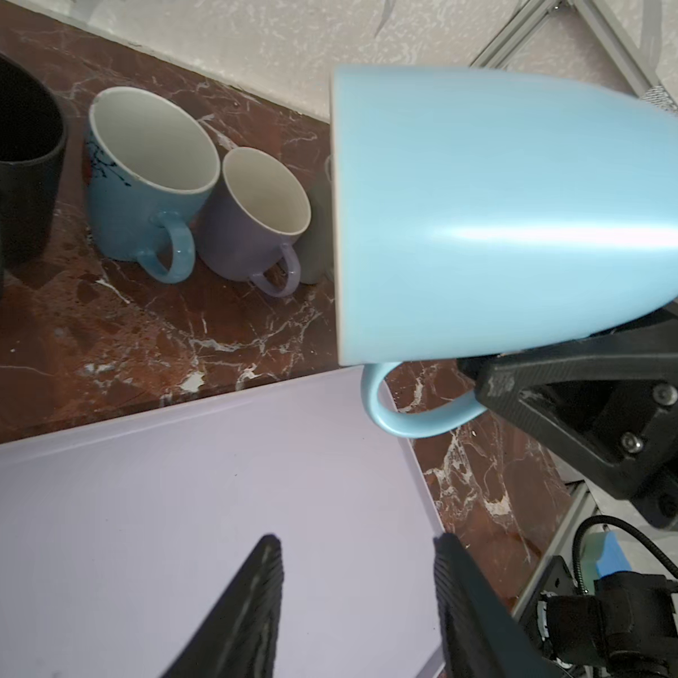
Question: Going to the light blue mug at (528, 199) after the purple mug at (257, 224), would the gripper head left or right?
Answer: right

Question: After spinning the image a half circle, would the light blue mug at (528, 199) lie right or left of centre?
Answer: left

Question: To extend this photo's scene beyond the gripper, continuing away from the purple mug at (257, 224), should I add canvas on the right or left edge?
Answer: right

